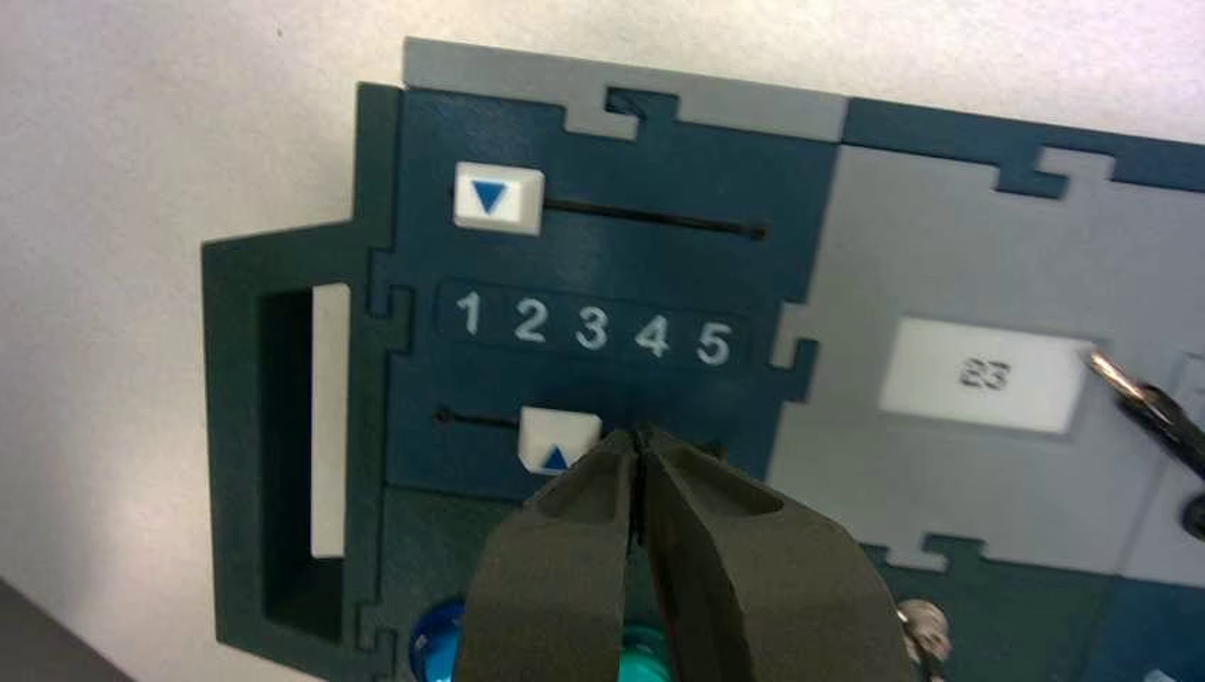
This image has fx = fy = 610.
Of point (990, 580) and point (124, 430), point (990, 580) is higher.
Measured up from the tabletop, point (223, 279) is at 8.8 centimetres.
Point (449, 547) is 8.8 centimetres above the tabletop.
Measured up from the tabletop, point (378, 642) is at 8.8 centimetres.
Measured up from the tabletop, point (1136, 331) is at 8.7 centimetres.
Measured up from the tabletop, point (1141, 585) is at 8.7 centimetres.
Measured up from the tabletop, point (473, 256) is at 8.8 centimetres.
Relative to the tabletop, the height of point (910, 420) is 8.6 centimetres.
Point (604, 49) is 0.0 centimetres above the tabletop.
